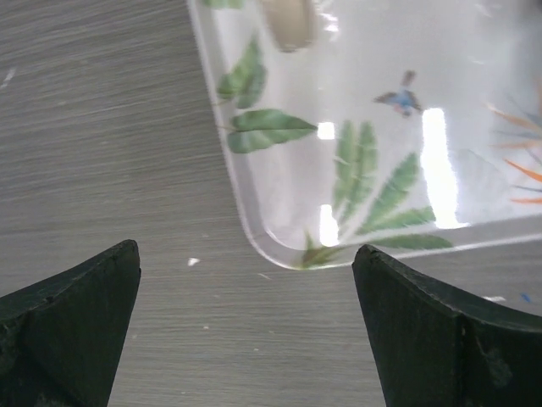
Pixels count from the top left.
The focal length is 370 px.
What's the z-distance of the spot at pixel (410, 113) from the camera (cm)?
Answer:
Maybe 26.1 cm.
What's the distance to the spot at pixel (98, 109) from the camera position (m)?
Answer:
About 0.311 m.
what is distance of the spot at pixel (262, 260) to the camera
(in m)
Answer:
Approximately 0.308 m.
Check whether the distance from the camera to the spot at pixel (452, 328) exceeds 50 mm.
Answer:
yes
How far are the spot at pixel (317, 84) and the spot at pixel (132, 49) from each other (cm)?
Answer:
Roughly 15.5 cm.
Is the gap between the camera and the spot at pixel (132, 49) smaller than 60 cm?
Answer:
yes
